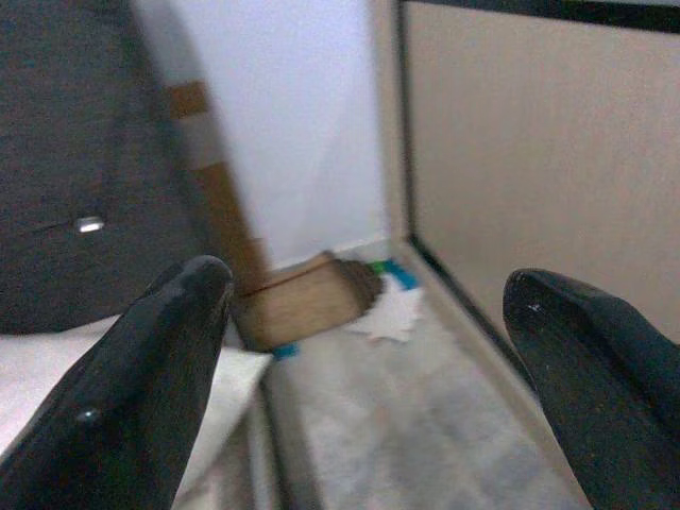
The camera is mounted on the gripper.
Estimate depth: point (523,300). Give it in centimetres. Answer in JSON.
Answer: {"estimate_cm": 9.2}
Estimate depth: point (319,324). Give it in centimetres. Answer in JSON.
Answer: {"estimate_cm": 103.3}
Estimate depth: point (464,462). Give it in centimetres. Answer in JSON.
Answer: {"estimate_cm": 77.3}
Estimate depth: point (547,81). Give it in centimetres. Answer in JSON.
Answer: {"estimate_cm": 52.3}
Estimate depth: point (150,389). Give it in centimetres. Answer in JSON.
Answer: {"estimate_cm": 6.2}
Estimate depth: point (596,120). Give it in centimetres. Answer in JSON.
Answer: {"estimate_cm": 47.3}
